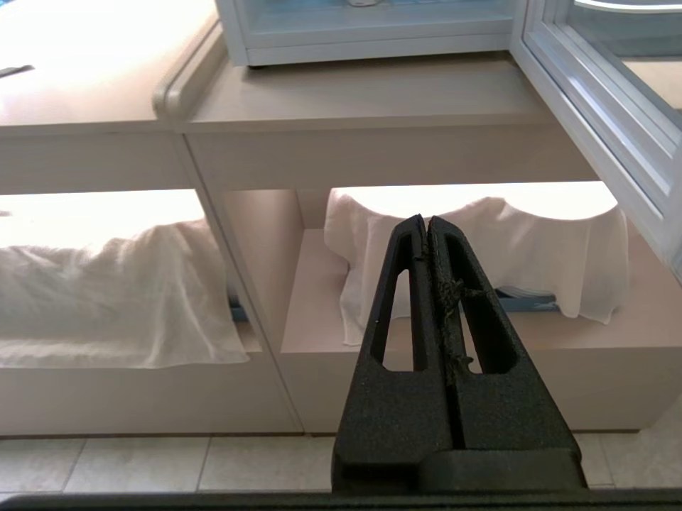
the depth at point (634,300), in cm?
87.0 cm
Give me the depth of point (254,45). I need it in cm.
56.9 cm
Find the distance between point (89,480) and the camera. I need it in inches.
46.7 in
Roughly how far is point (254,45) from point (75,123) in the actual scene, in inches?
8.7 in
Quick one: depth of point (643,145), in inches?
12.3 in
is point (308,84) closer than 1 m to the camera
yes
